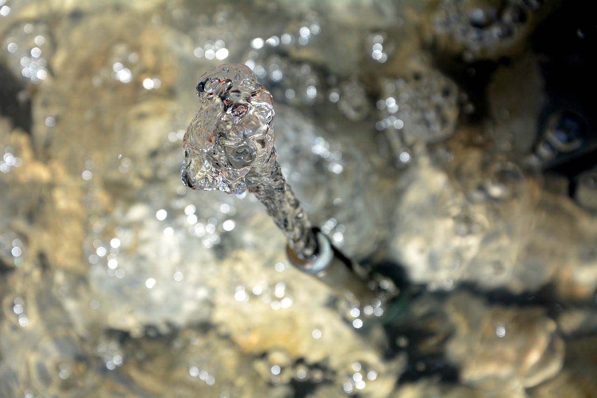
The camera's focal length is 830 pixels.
- the water splash at (242, 150) breadth: 0.05 metres.
- breadth of the wet rock at (502, 344): 0.08 metres.
- larger camera distance the water splash at (242, 150) or the wet rock at (502, 344): The wet rock.
